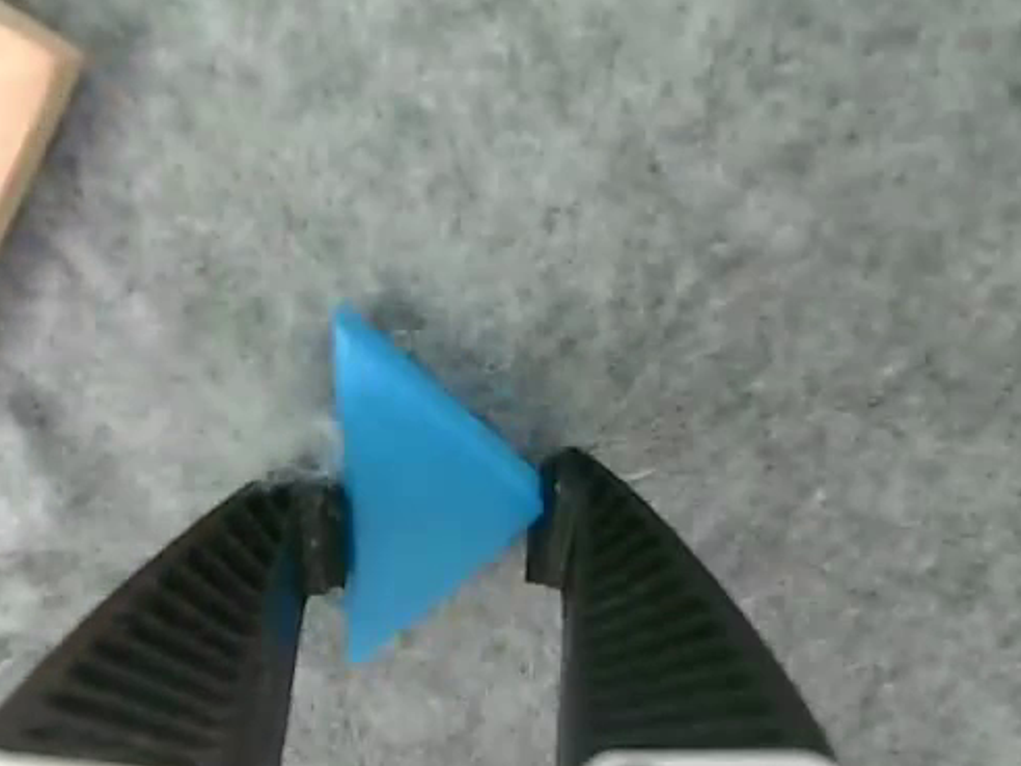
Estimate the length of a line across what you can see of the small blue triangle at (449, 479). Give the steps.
True size ≈ 2.4 cm
Endpoints: (341, 485), (538, 475)
Size in pixels = √((538 - 341)² + (485 - 475)²) = 197 px
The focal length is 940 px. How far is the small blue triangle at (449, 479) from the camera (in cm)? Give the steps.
Distance from the camera = focal length · true size / size in pixels = 940 · 2.4 / 197 = 11.5 cm
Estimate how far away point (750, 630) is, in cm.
9.2
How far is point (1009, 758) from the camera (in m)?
0.141
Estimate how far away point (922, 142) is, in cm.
10.8
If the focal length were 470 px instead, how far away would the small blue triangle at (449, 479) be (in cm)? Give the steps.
Distance from the camera = focal length · true size / size in pixels = 470 · 2.4 / 197 = 5.7 cm
